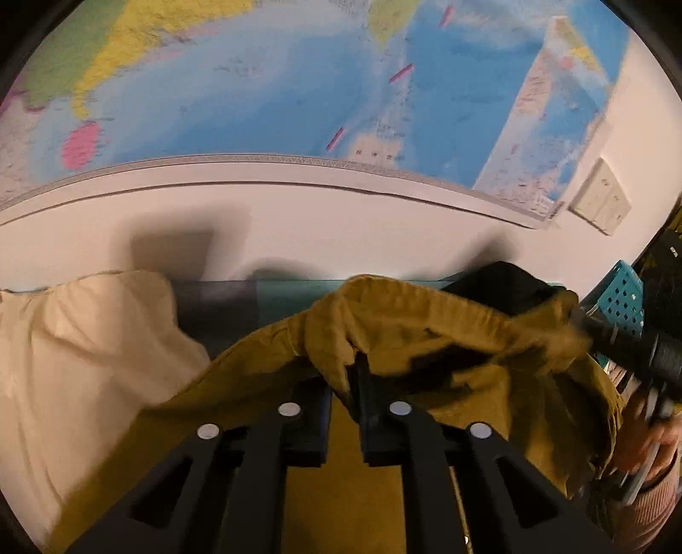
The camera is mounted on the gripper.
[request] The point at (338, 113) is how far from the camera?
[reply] roughly 10.7 cm
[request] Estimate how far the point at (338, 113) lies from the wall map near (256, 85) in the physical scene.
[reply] roughly 4.3 cm
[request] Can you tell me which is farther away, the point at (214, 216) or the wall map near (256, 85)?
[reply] the point at (214, 216)
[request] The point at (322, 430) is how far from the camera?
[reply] roughly 7.2 cm
